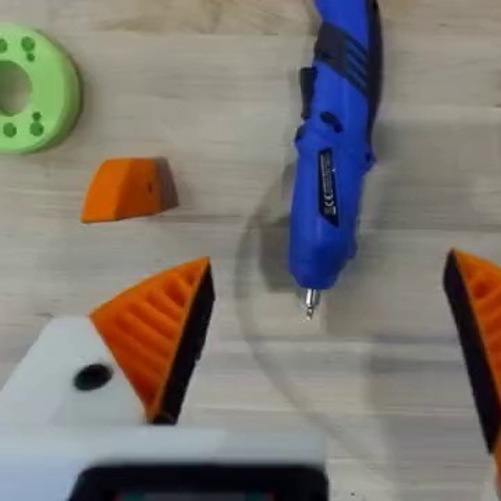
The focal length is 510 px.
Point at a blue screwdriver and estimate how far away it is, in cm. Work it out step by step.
Position in the image: (341, 82)
Opposite edges: (298, 156), (373, 161)
Apparent span = √((373 − 298)² + (161 − 156)²) = 75 px
True span ≈ 5.2 cm
Distance = focal length × true span ÷ apparent span = 510 × 5.2 ÷ 75 = 35.4 cm
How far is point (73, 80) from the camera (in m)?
0.360
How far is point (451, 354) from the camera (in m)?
0.392
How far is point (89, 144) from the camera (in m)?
0.376
